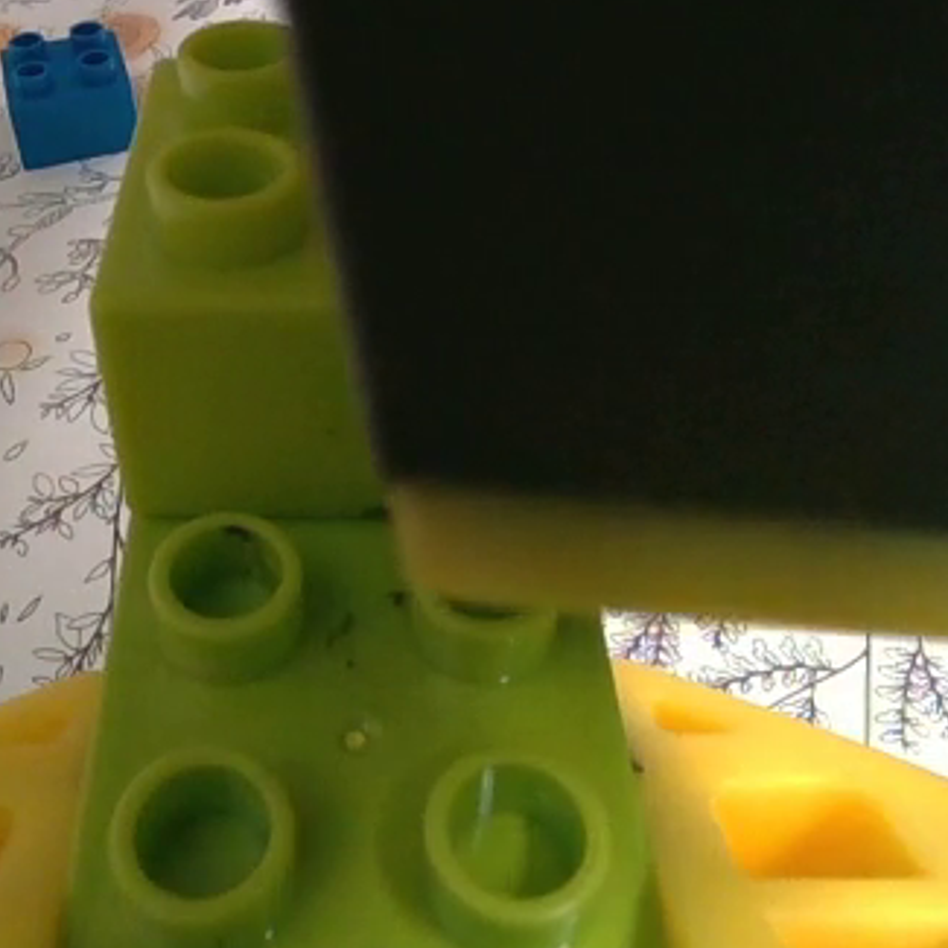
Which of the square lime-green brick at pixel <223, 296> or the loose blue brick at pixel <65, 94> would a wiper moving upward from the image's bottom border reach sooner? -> the square lime-green brick
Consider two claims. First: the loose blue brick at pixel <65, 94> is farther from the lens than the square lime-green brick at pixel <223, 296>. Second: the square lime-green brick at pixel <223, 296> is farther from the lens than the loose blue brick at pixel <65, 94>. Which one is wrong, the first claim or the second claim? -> the second claim
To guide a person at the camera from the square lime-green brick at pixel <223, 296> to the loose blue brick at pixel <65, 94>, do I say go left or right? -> left
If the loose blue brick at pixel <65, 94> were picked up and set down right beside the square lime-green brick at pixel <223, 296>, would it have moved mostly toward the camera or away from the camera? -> toward the camera
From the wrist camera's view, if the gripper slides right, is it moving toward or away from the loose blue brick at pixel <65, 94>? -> away from
